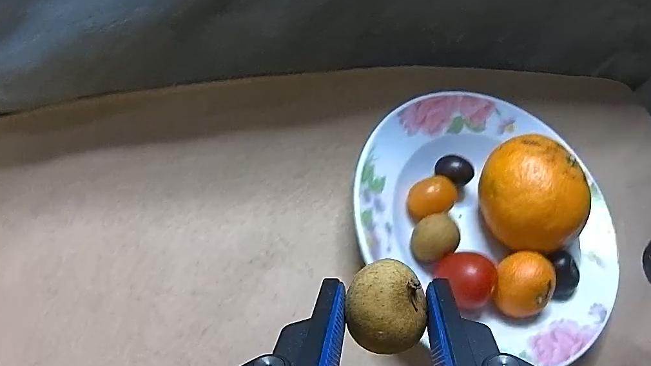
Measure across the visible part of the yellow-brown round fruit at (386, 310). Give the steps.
True size: about 2.9 cm
Endpoints: (386, 258), (386, 353)
Size in the image = 353 - 258 = 95 px
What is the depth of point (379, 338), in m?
0.110
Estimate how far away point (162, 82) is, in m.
0.193
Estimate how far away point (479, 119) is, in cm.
25.9
